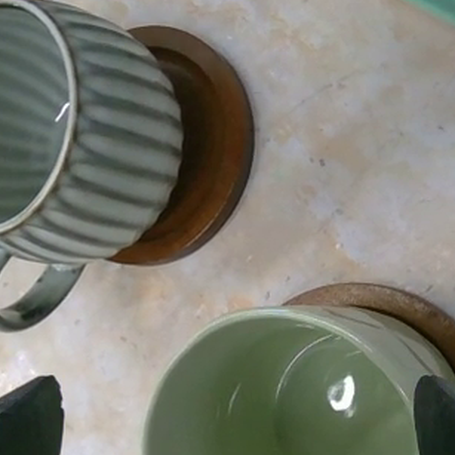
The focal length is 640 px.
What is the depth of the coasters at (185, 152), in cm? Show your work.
Actual size: about 10.0 cm
Edges: (175, 260), (197, 37)
Size in pixels = sqrt((197 - 175)^2 + (260 - 37)^2) = 224 px
Depth = focal length * actual size / size in pixels = 640 * 10.0 / 224 = 28.6 cm
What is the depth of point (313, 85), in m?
0.27
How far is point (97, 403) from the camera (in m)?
0.32
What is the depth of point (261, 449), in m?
0.24
